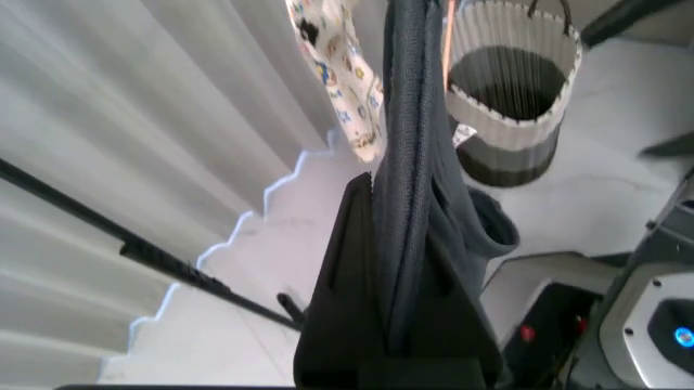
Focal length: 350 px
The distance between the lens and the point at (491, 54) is 3.9 feet.
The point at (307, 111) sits 4.8 feet from the camera.
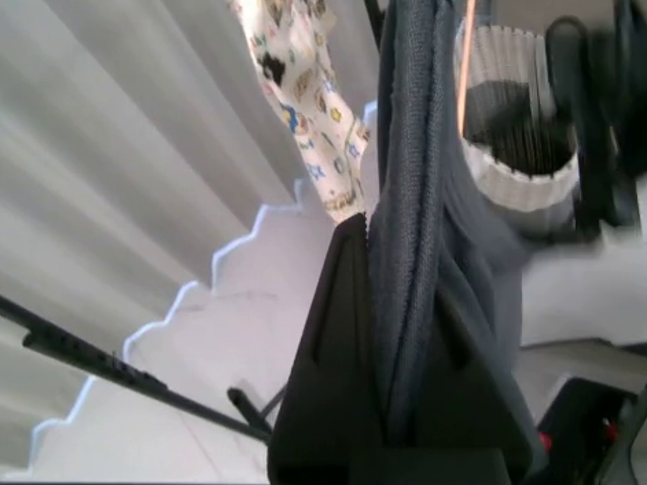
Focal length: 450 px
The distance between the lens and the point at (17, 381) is 4.2 feet.
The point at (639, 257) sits 3.6 feet from the camera.
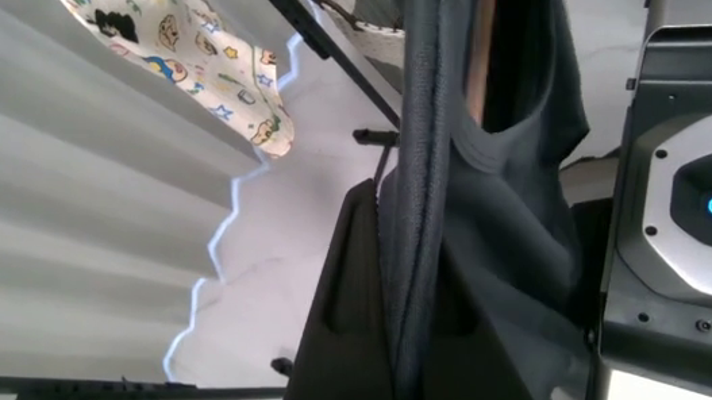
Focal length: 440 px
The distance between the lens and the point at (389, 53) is 3.0 feet.
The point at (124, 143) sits 4.0 feet from the camera.
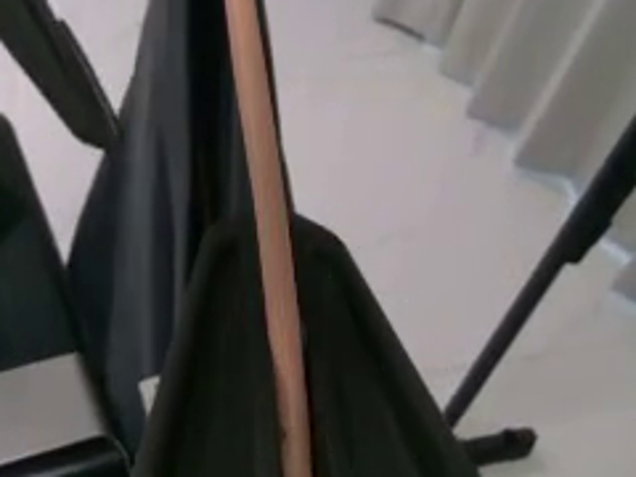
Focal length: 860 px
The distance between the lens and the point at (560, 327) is 5.2 feet.
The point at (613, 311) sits 5.4 feet from the camera.
